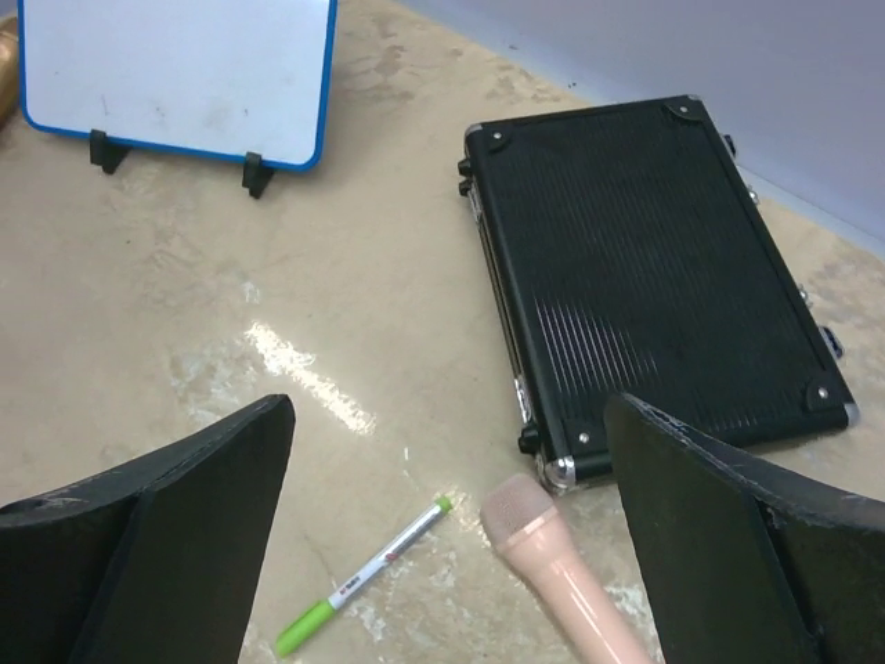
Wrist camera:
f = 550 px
### To slide the small green cap near [321, 612] toward the pink microphone near [523, 524], which way should I push it, right or left, from the camera's view?
Right.

### If the camera image is displayed rotated a half-turn, which side, left or right, would the small green cap near [321, 612] be on relative to the pink microphone near [523, 524]?
Right.

